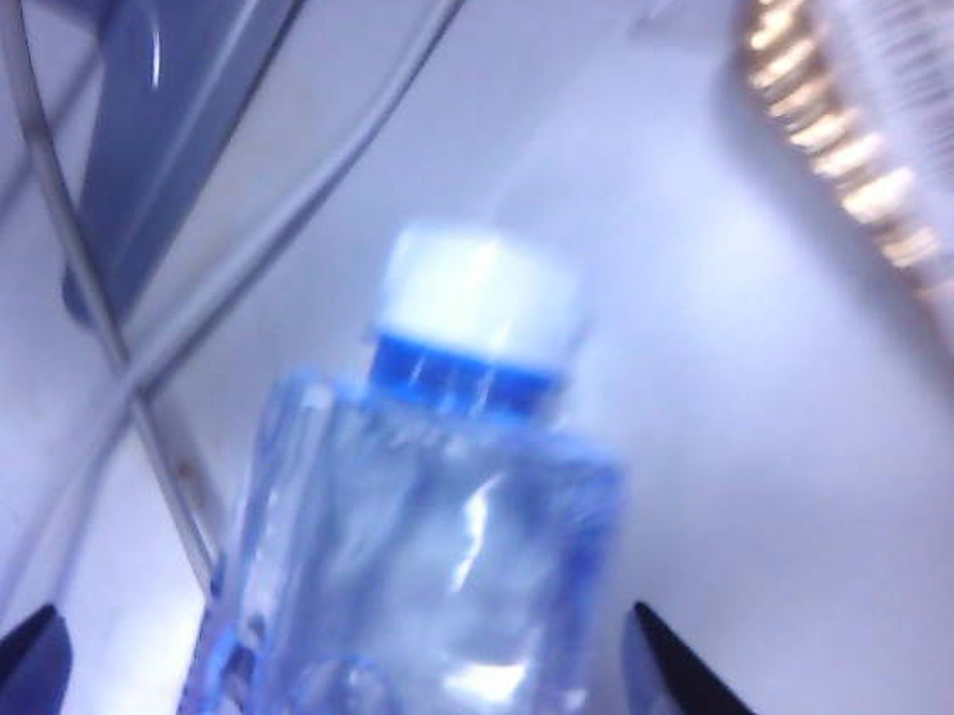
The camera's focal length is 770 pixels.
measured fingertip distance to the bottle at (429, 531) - 32 millimeters
